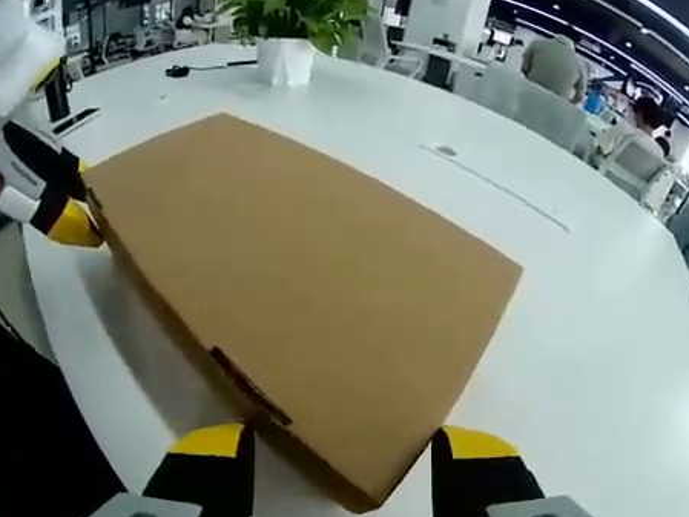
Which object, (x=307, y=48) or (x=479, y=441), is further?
(x=307, y=48)

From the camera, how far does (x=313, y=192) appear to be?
18.6 centimetres

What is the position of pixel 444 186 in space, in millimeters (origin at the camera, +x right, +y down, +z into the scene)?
(140, -102, 433)

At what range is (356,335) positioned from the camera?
12.4 cm

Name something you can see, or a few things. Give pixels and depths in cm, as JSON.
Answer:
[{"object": "box", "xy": [306, 278], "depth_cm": 14.2}, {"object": "plant", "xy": [290, 16], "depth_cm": 56.9}]

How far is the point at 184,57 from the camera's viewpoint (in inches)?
43.09

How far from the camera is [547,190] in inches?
20.43

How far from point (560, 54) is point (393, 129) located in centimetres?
237.8

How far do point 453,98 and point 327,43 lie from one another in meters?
0.475

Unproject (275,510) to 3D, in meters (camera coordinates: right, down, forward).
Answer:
(-0.038, 0.143, 0.140)

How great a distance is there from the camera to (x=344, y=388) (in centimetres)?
10.9

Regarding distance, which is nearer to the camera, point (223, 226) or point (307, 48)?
point (223, 226)

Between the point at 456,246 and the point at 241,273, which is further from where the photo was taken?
the point at 456,246

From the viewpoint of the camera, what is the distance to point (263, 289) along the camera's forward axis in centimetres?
13.5

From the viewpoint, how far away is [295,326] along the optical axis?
124 millimetres

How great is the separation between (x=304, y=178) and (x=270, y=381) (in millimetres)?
129

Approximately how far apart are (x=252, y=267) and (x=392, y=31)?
236.56 inches

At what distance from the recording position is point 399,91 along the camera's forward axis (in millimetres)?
832
